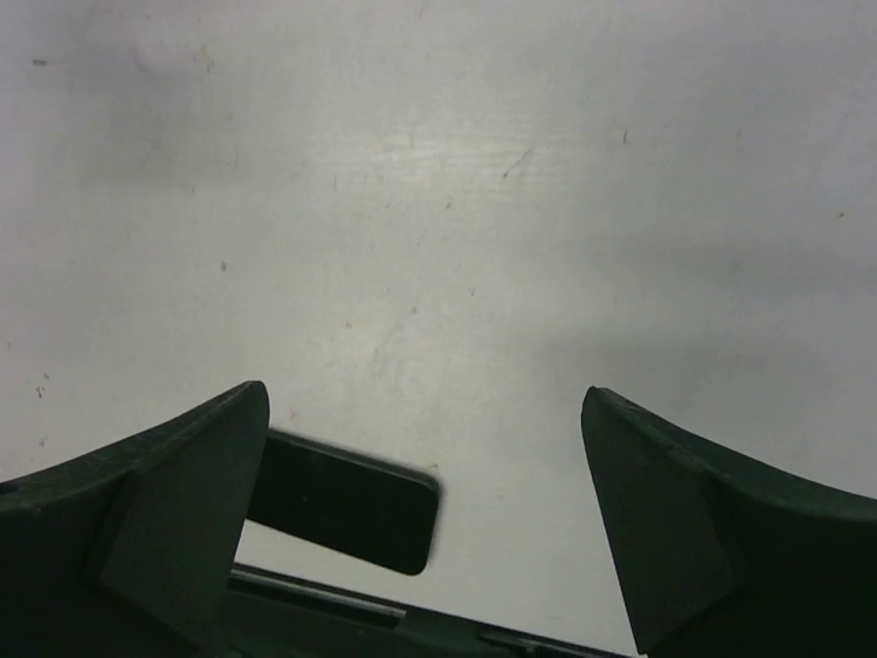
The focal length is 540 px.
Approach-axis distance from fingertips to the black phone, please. 6.1 centimeters.
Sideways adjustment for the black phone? 5.8 centimeters left.
